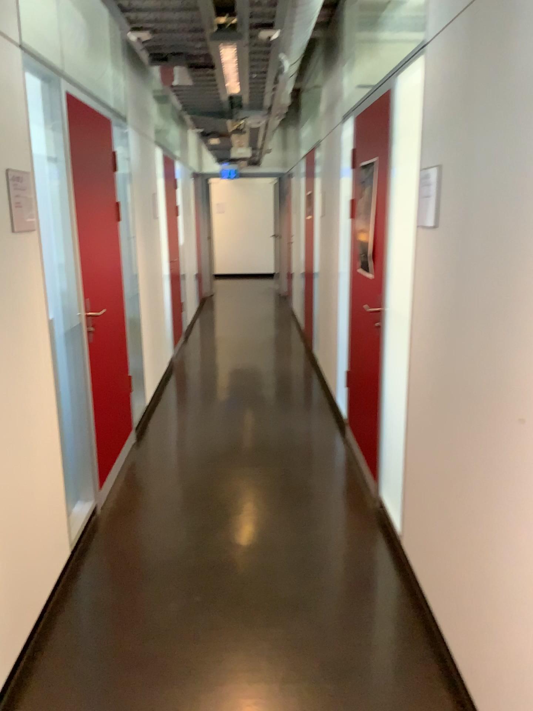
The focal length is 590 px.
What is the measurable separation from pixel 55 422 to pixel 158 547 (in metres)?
0.82

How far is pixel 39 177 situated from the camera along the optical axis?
234cm

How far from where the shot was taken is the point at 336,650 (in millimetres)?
2154

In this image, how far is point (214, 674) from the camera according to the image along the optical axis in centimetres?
205

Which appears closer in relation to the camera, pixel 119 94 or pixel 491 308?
pixel 491 308

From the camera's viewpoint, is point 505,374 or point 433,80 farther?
point 433,80

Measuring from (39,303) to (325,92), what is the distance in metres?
3.19

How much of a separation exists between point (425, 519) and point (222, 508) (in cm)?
128

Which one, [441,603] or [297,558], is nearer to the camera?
[441,603]

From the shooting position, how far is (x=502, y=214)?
4.92 feet

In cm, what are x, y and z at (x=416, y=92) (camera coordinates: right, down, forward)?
(57, -97, 222)

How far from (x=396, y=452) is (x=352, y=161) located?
1.72 meters

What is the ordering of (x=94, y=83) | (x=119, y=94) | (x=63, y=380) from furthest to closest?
(x=119, y=94), (x=94, y=83), (x=63, y=380)

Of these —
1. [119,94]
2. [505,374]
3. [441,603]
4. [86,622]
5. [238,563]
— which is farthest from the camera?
[119,94]

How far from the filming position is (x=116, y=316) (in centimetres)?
378

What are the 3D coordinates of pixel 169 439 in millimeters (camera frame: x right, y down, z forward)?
(-680, 646, 4168)

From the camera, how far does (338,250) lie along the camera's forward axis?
4281 millimetres

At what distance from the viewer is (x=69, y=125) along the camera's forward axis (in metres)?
2.77

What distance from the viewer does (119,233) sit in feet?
12.7

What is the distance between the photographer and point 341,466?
370cm

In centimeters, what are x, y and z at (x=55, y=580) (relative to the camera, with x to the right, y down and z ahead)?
(-88, 97, 246)

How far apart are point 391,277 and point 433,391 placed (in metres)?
0.66

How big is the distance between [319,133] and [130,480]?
10.2ft
